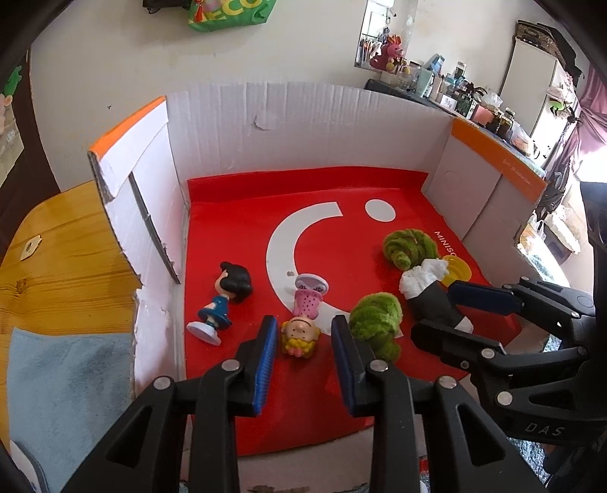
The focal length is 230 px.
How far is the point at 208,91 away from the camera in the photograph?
0.414 ft

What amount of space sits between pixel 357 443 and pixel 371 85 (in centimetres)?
133.5

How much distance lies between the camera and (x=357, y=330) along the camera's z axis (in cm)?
11.9

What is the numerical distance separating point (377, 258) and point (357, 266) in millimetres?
21

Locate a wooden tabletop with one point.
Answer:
(65,243)

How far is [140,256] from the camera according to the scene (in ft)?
0.317

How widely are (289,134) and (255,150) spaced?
32mm

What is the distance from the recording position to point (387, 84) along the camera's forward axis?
33.37 inches

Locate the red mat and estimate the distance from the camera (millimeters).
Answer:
[235, 228], 184 millimeters

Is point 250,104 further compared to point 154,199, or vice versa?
point 250,104

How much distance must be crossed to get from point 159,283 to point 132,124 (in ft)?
0.299

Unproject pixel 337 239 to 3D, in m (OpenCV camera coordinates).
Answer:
(0.027, -0.020, 0.189)

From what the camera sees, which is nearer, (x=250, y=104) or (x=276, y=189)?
(x=250, y=104)

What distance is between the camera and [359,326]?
120 mm

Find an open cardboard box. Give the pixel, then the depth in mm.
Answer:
(304, 125), 172 mm

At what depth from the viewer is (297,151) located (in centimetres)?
18.8

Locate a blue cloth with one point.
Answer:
(68,398)

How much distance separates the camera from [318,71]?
2.792ft

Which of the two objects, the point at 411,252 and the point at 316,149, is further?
the point at 316,149

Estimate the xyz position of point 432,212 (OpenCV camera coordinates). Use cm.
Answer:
(14.3, -5.6, 22.9)

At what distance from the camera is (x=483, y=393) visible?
0.062 m
